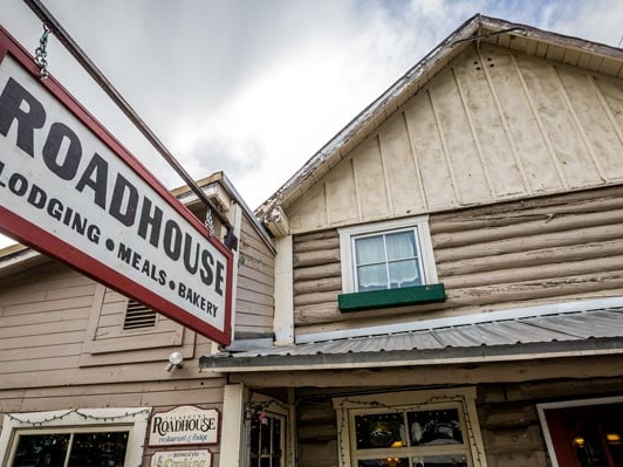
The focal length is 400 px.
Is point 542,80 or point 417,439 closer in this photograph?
point 417,439

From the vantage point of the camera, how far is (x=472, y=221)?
5393 millimetres

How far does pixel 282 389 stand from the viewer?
4732 mm

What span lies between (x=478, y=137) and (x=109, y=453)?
20.5 ft

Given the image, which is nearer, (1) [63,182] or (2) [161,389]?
(1) [63,182]

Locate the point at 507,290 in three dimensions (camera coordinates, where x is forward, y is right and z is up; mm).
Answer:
(4872, 2410, -703)

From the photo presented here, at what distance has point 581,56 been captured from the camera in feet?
19.1

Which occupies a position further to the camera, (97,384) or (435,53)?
(435,53)

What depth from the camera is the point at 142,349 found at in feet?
15.7

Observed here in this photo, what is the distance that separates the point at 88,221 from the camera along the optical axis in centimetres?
208

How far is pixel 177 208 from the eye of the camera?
2.86m

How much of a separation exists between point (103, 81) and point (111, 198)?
748mm

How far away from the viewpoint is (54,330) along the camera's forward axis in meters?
5.48

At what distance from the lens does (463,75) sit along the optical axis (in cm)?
653

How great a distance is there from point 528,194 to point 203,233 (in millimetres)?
4368

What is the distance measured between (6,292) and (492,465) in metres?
6.79

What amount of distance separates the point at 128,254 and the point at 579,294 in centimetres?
484

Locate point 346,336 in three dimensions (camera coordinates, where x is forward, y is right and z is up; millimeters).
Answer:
(5073, 443, -1302)

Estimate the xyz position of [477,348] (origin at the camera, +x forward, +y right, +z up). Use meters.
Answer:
(3.09, 1.29, -0.89)

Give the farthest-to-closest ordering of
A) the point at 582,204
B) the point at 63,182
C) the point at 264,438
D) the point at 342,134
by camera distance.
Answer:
the point at 342,134, the point at 582,204, the point at 264,438, the point at 63,182

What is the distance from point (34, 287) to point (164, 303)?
457cm

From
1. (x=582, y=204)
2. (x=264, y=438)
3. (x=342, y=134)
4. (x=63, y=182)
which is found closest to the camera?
(x=63, y=182)

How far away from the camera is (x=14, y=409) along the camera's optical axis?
5.06 m
